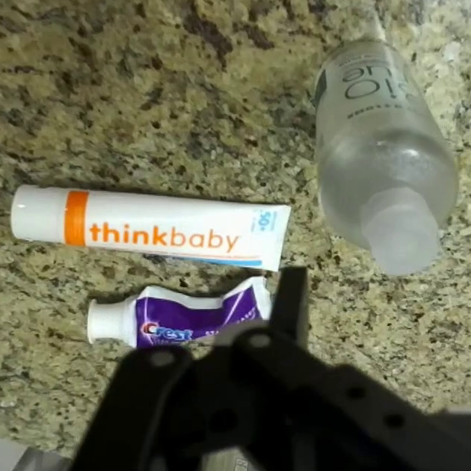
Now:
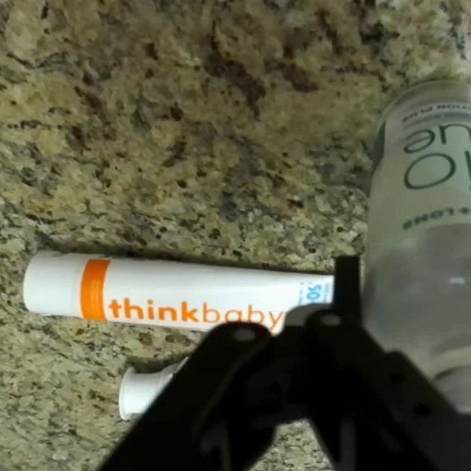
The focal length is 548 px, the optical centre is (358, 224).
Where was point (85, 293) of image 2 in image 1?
[69, 220]
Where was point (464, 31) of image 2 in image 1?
[384, 7]
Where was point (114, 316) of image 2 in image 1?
[93, 240]
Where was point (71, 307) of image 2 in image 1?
[55, 233]
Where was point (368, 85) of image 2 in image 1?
[312, 45]
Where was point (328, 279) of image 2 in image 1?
[276, 207]
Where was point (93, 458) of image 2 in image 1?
[42, 403]
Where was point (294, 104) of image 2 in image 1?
[254, 58]
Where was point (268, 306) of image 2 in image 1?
[227, 230]
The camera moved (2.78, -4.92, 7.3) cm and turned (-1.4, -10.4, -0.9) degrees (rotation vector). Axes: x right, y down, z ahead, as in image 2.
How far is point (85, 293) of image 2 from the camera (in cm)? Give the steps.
In image 1: (69, 220)
Lens distortion: small
With the camera's turn undone = (69, 220) rotated by (1.4, 10.4, 0.9) degrees = (186, 204)
Parallax in x = 186 - 85 = 101 px
Pixels from centre = 186 - 358 = -172 px
Depth = (focal length * move right - pixels from centre * move ahead) / parallax = (548 * 2.78 - (-172) * 7.3) / 101 = (1523.44 - (-1255.6)) / 101 = 2779.04 / 101 = 27.5 cm
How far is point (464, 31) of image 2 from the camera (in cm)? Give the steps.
In image 1: (384, 7)
Lens distortion: small
With the camera's turn undone = (384, 7) rotated by (1.4, 10.4, 0.9) degrees = (490, -13)
Parallax in y = -13 - 31 = -44 px
Pixels from centre = -13 - 224 = -237 px
Depth = (focal length * move down - pixels from centre * move ahead) / parallax = (548 * (-4.92) - (-237) * 7.3) / (-44) = (-2696.16 - (-1730.1)) / (-44) = -966.06 / (-44) = 22.0 cm
